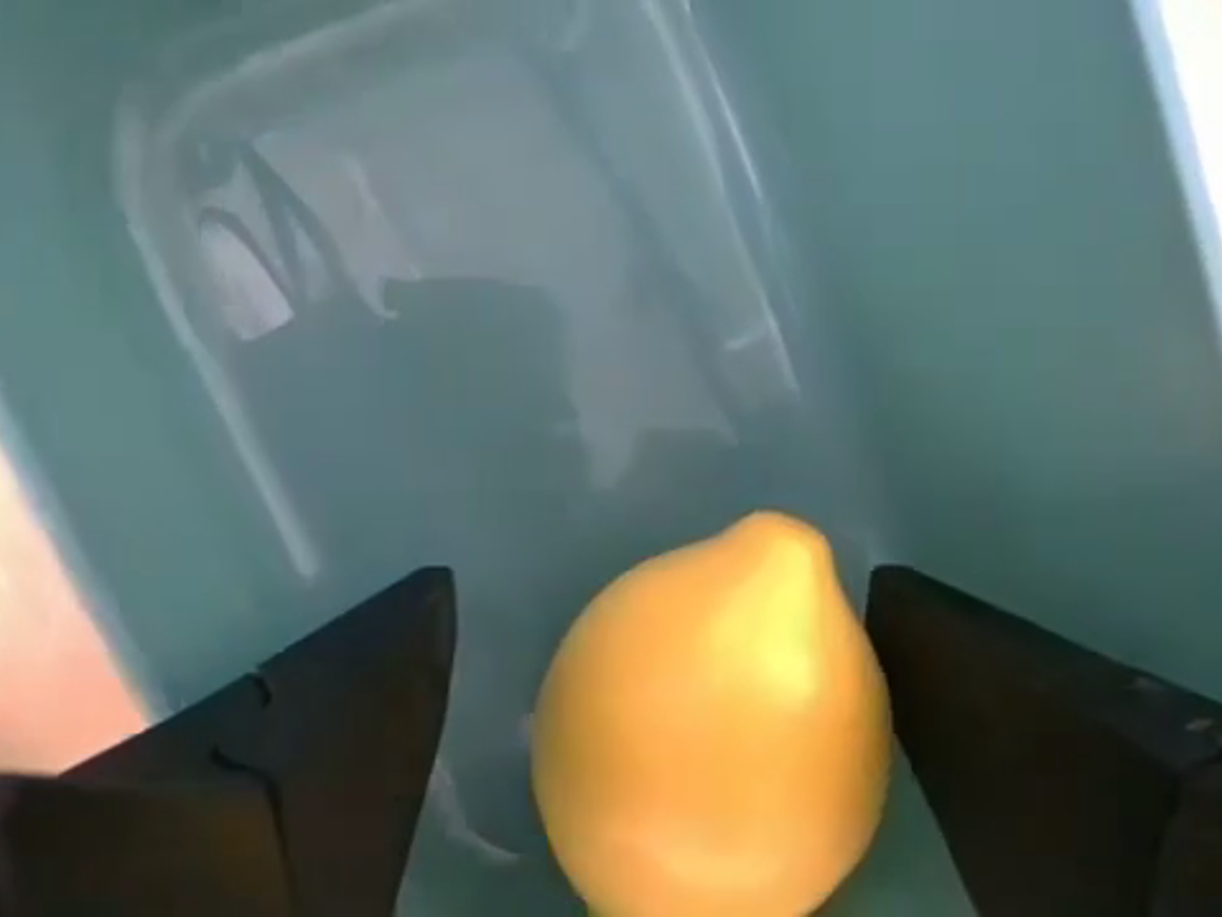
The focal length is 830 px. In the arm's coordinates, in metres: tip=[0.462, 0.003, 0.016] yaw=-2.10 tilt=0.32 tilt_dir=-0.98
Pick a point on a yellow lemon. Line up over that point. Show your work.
Yellow lemon: pixel (709, 739)
Spot straight below the gripper: (670, 609)
Offset right in the picture ~ 0.000 m
Offset up in the picture ~ -0.009 m
Picture right, in the arm's axes = (cos(yaw), sin(yaw)) = (cos(-2.10), sin(-2.10)) = (-0.505, -0.863)
Picture up, in the arm's axes = (-sin(yaw), cos(yaw)) = (0.863, -0.505)
Move = offset right * picture right + offset up * picture up = 0.000 * (-0.505, -0.863) + (-0.009) * (0.863, -0.505) = (-0.008, 0.005) m
New position = tip + move = (0.462, 0.003) + (-0.008, 0.005) = (0.454, 0.008) m
Length of the move = sqrt((-0.008)**2 + 0.005**2) = 0.009 m
Lined up already (within 0.02 m)? 0.009 < 0.02, so yes
